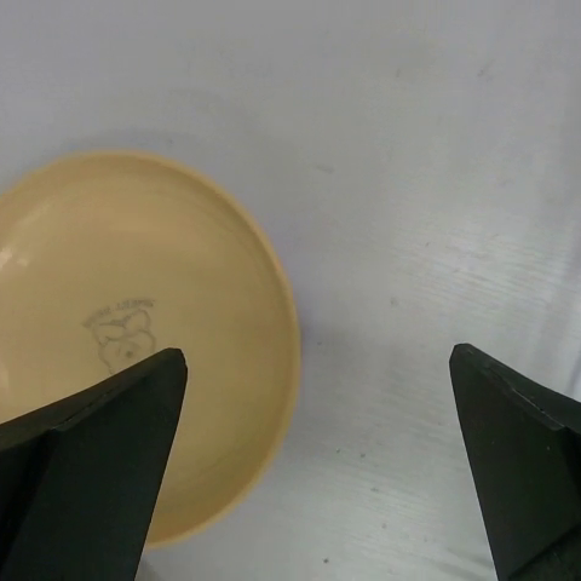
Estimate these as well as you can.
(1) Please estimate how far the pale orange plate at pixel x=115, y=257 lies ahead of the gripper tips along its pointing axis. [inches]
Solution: About 4.4 inches along the axis.
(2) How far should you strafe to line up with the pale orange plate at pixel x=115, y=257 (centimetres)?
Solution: 12.0 centimetres left.
